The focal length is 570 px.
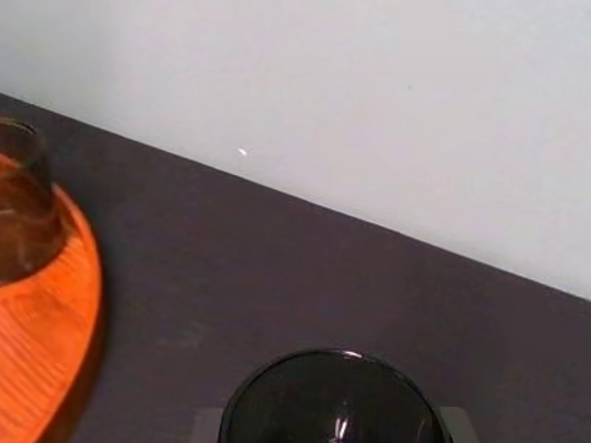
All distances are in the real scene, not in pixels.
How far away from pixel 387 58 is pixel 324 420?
0.671ft

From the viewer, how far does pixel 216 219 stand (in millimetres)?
353

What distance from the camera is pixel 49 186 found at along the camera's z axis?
0.291 meters

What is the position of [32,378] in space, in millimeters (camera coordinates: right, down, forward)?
(-112, 67, 240)

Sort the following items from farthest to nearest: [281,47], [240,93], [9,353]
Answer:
1. [240,93]
2. [281,47]
3. [9,353]

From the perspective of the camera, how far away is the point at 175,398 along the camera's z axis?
242 mm

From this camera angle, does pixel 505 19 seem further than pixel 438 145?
No

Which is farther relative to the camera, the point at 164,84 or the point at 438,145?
the point at 164,84

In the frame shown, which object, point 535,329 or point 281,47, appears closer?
point 535,329

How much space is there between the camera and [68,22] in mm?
412

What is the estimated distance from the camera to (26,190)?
0.892 ft

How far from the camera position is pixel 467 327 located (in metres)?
0.289

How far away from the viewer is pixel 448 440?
0.521ft

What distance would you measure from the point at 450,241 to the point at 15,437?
0.252 m

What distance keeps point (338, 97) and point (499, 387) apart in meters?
0.183

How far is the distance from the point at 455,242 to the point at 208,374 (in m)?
0.175

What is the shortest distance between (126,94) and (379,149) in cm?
19.4

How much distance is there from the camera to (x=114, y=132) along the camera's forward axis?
0.444 metres

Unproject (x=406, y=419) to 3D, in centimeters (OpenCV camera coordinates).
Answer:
(3.5, 6.2, 17.4)

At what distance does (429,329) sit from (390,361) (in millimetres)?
32

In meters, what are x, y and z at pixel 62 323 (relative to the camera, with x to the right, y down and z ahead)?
(-0.109, 0.048, 0.267)

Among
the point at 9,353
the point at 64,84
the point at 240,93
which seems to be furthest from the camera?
the point at 64,84

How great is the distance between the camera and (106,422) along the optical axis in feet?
0.755
